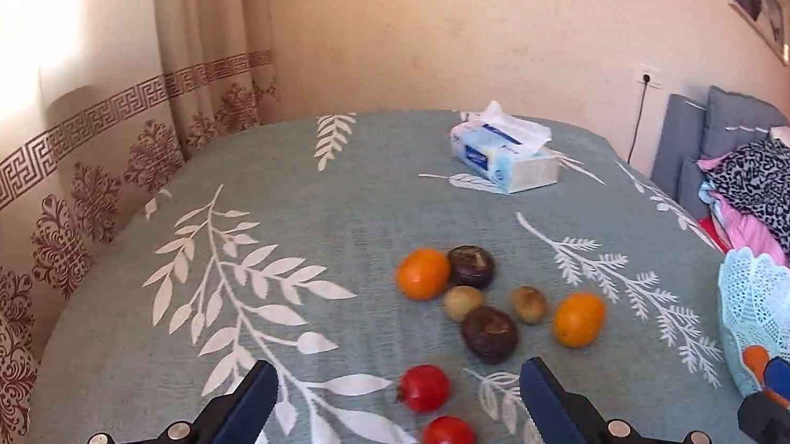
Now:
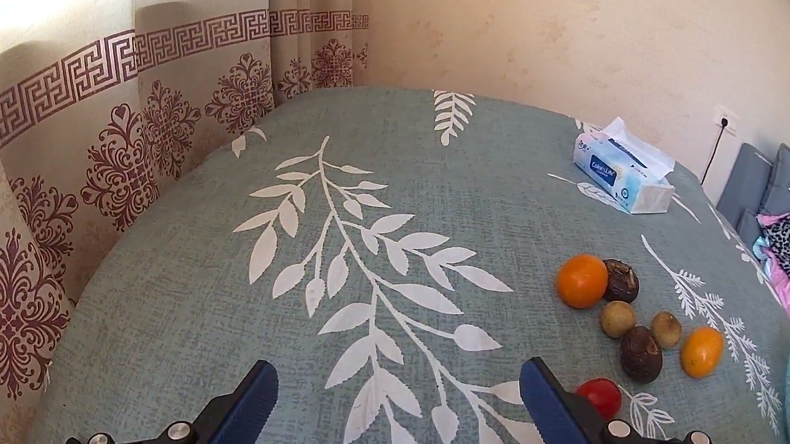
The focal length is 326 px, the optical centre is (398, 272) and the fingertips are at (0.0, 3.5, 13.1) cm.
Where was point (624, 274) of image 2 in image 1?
[472, 258]
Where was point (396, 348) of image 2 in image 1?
[251, 359]
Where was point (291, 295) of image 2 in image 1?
[182, 329]
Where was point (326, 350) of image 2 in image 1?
[203, 367]
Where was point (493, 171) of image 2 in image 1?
[361, 186]
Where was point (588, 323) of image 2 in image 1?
[434, 313]
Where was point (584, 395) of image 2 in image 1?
[407, 383]
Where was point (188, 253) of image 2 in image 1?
[112, 309]
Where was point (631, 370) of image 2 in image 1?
[475, 352]
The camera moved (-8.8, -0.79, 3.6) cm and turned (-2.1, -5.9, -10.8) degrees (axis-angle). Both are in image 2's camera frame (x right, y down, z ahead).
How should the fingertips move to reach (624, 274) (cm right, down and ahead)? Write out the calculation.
In image 1: (472, 258)
Lens distortion: too large to triangulate
Depth by eye ≈ 20.3 cm
Right of the camera ≈ 17.2 cm
Down from the camera ≈ 0.2 cm
Offset = (right, down, depth) - fingertips = (17.2, 0.2, 20.3) - (0.0, 3.5, 13.1) = (17.2, -3.3, 7.2) cm
Would closing now pinch that exact spot? no
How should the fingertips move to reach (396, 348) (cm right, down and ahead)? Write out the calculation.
In image 1: (251, 359)
Lens distortion: too large to triangulate
Depth by eye ≈ 18.0 cm
Right of the camera = (x - centre x) × depth / focal length = (396 - 398) × 18.0 / 326 = -0.1 cm
Down from the camera = (y - centre y) × depth / focal length = (348 - 272) × 18.0 / 326 = 4.2 cm
Offset = (right, down, depth) - fingertips = (-0.1, 4.2, 18.0) - (0.0, 3.5, 13.1) = (-0.1, 0.7, 4.9) cm
Would closing now pinch that exact spot? no
